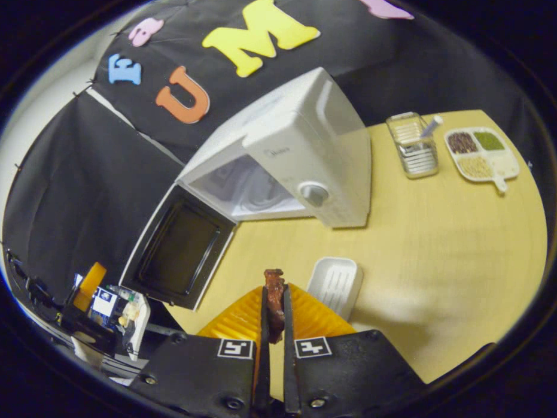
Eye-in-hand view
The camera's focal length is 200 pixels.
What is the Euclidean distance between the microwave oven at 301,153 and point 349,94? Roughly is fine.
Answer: 47 cm
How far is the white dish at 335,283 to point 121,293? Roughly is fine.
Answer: 140 cm
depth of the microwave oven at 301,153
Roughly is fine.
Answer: 22 cm
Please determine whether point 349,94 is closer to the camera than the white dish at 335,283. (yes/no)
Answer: no
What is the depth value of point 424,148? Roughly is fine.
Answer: 27 cm
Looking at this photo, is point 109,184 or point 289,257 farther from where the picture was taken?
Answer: point 109,184
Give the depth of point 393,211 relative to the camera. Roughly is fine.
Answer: 31 cm
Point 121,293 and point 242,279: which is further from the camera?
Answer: point 121,293
